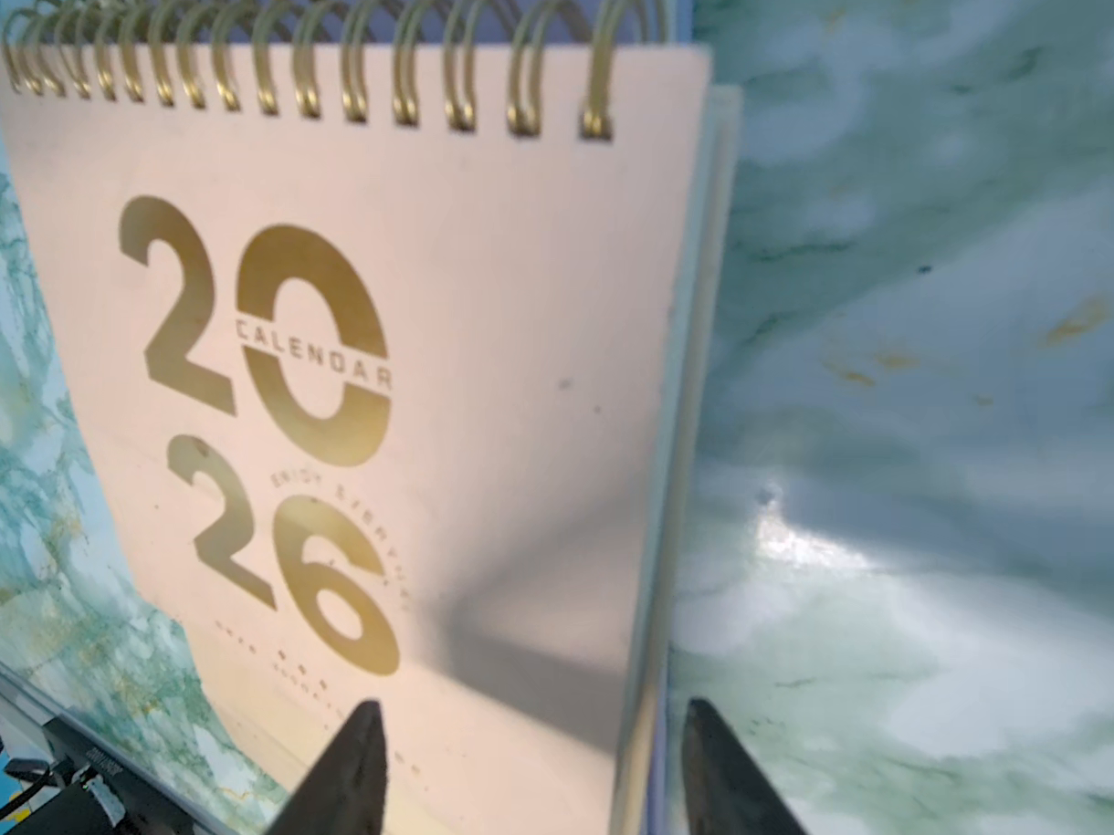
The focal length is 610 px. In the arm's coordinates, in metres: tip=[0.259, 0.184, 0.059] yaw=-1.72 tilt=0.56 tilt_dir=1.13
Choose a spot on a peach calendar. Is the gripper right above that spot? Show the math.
Peach calendar: pixel (458, 326)
Going straight down, the gripper lands at: (641, 564)
Error right in the image ≈ -0.006 m
Error up in the image ≈ 0.061 m
Image right, in the arm's axes = (cos(yaw), sin(yaw)) = (cos(-1.72), sin(-1.72)) = (-0.149, -0.989)
Image up, in the arm's axes = (-sin(yaw), cos(yaw)) = (0.989, -0.149)
Move = error right * image right + error up * image up = -0.006 * (-0.149, -0.989) + 0.061 * (0.989, -0.149) = (0.061, -0.003) m
Goal = tip + move = (0.259, 0.184) + (0.061, -0.003) = (0.320, 0.181) m
Distance to move = sqrt(0.061^2 + (-0.003)^2) = 0.061 m
Lined up (within 0.02 m)? 0.061 >= 0.02, so no
